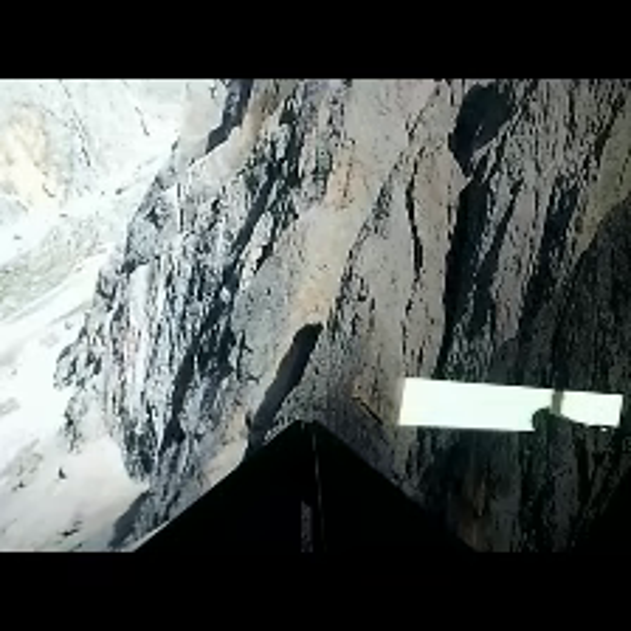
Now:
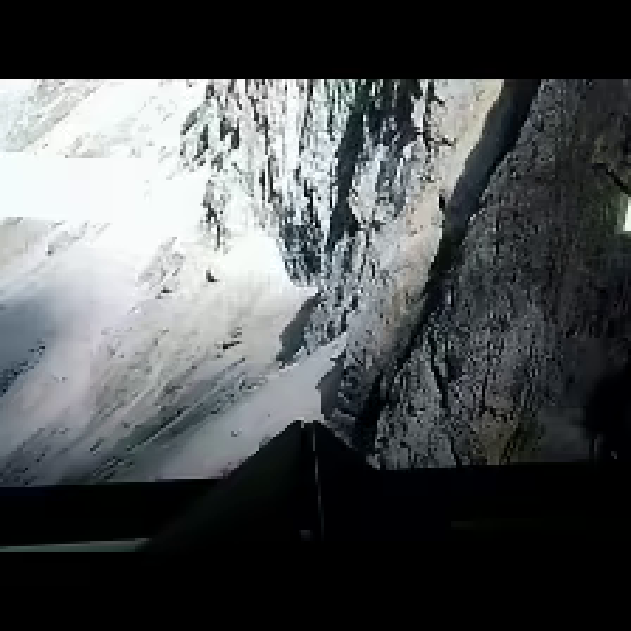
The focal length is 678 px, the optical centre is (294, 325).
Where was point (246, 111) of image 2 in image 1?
[108, 347]
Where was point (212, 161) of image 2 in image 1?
[77, 383]
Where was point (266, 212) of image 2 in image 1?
[114, 423]
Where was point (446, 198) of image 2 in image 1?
[251, 418]
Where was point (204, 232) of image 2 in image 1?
[62, 437]
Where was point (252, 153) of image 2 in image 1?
[108, 378]
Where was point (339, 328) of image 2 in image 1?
[162, 518]
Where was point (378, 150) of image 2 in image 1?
[204, 381]
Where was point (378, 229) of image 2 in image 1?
[200, 439]
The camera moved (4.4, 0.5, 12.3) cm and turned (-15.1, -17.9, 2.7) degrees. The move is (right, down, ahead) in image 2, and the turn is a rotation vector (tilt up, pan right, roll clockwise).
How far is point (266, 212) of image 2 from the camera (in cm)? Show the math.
In image 1: (114, 423)
Lens distortion: small
Without the rotation = (114, 423) rotated by (15.1, 17.9, -2.7) degrees = (332, 245)
Parallax in x = 332 - 266 = 66 px
Pixels from centre = 332 - 294 = 38 px
Depth = (focal length * move right - pixels from centre * move ahead) / parallax = (678 * 4.4 - 38 * 12.3) / 66 = (2983.2 - 467.4) / 66 = 2515.8 / 66 = 38.1 cm
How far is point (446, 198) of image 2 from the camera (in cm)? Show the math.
In image 1: (251, 418)
Lens distortion: small
Without the rotation = (251, 418) rotated by (15.1, 17.9, -2.7) degrees = (468, 234)
Parallax in y = 234 - 198 = 36 px
Pixels from centre = 234 - 325 = -91 px
Depth = (focal length * move down - pixels from centre * move ahead) / parallax = (678 * 0.5 - (-91) * 12.3) / 36 = (339 - (-1119.3)) / 36 = 1458.3 / 36 = 40.5 cm
